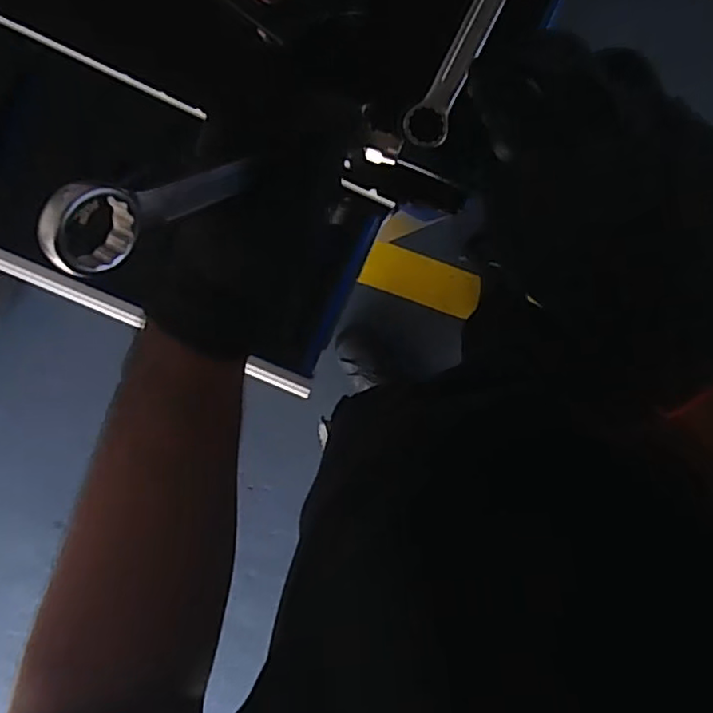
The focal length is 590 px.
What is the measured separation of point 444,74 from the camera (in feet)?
1.110

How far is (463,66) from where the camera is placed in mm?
337

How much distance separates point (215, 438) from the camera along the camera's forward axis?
12.76 inches

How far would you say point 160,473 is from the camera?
314mm

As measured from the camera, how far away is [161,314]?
0.963 ft

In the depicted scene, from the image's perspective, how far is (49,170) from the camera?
1.992ft

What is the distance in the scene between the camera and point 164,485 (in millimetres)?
318

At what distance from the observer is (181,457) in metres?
0.316

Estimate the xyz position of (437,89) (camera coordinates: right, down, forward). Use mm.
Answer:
(49, -158, 339)

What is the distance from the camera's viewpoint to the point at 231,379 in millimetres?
317
